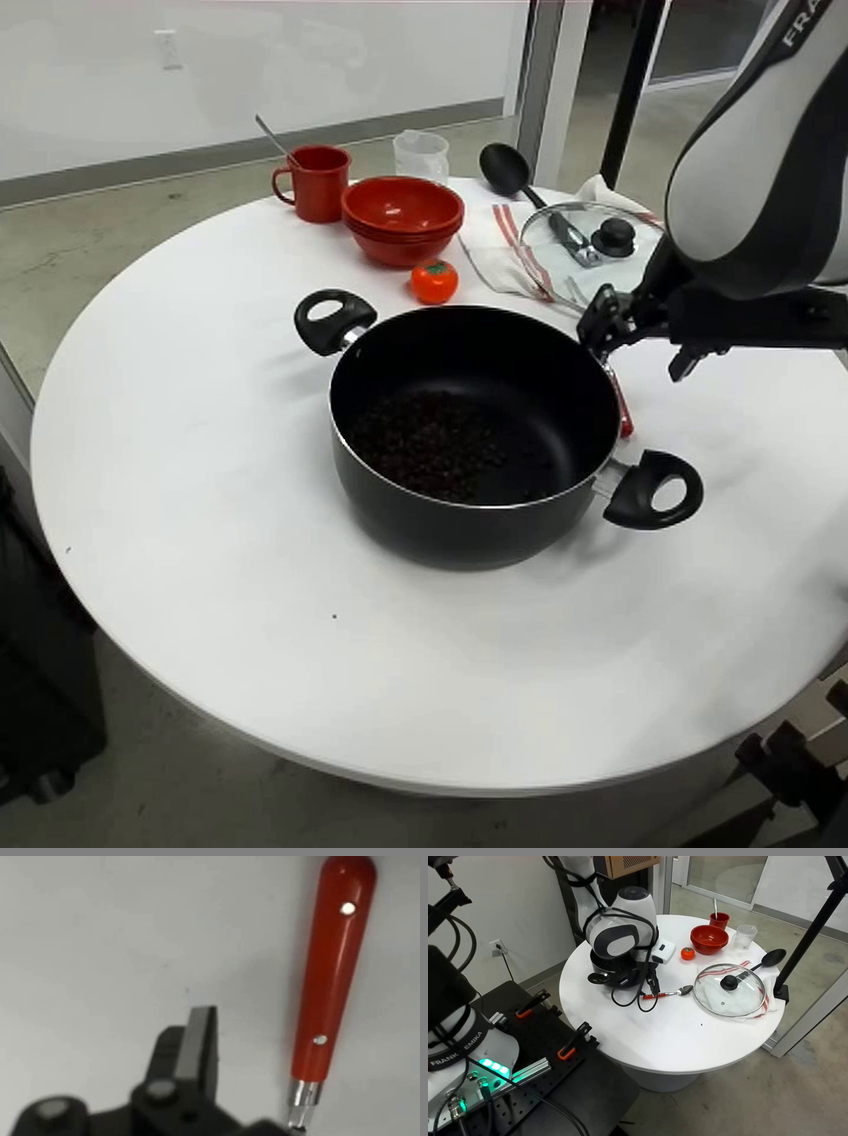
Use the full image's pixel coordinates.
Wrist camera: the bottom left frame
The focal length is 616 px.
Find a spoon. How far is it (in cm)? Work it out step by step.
Location: (332, 973)
Edge pixels: (300, 986), (348, 995)
Apparent span = √((348 - 300)² + (995 - 986)²) = 49 px
Physical span ≈ 1.6 cm
Depth = focal length × physical span / apparent span = 616 × 1.6 / 49 = 20.1 cm
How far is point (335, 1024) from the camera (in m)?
0.217
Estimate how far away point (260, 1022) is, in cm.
22.2
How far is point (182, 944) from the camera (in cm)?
20.5
